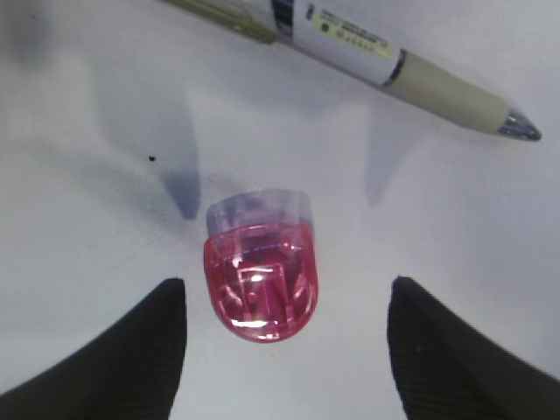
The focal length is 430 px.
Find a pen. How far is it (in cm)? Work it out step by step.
Pixel: (308, 26)
Edge pixels: (352, 75), (370, 32)
Apparent span = √((370 − 352)² + (75 − 32)²) = 47 px
Physical span ≈ 1.3 cm
Distance = focal length × physical span ÷ apparent span = 430 × 1.3 ÷ 47 = 11.9 cm
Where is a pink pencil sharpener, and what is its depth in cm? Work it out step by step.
Pixel: (259, 254)
Edge pixels: (253, 192), (267, 342)
Apparent span = √((267 − 253)² + (342 − 192)²) = 151 px
Physical span ≈ 5.1 cm
Distance = focal length × physical span ÷ apparent span = 430 × 5.1 ÷ 151 = 14.5 cm
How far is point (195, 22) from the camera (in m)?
0.124
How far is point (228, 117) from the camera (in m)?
0.135
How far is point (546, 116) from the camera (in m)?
0.142
